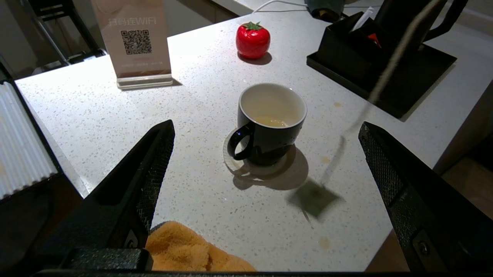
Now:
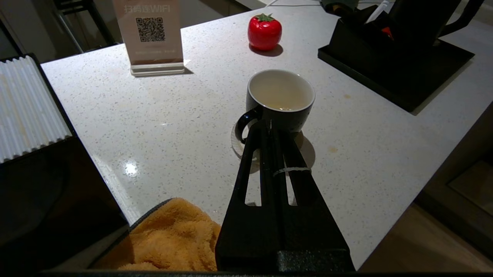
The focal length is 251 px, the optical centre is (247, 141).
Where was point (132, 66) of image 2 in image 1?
[118, 79]
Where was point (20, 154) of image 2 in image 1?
[1, 197]
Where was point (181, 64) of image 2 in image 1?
[170, 75]
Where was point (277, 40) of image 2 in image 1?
[265, 48]
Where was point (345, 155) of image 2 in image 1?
[337, 165]
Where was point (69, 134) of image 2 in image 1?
[54, 170]
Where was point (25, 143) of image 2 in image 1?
[6, 184]
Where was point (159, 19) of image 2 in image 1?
[145, 31]
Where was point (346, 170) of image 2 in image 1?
[339, 181]
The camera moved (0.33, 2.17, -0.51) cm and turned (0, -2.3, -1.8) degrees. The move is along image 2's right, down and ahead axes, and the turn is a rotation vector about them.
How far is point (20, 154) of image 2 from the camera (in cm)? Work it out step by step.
Same point in image 1: (1, 197)
Lens distortion: small
Corrected for the turn = (1, 197) rotated by (0, 2.3, 1.8) degrees = (18, 188)
Disparity in y = 188 - 154 = 34 px
Pixels from centre = 188 - 141 = 47 px
Depth = (focal length × move down - pixels from centre × move ahead) / disparity = (251 × 2.17 - 47 × (-0.51)) / 34 = (544.67 - (-23.97)) / 34 = 568.64 / 34 = 16.7 cm
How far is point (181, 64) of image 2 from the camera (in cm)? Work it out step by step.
Same point in image 1: (170, 75)
Lens distortion: small
Corrected for the turn = (170, 75) rotated by (0, 2.3, 1.8) degrees = (183, 74)
Disparity in y = 74 - 64 = 10 px
Pixels from centre = 74 - 141 = -67 px
Depth = (focal length × move down - pixels from centre × move ahead) / disparity = (251 × 2.17 - (-67) × (-0.51)) / 10 = (544.67 - 34.17) / 10 = 510.5 / 10 = 51.0 cm
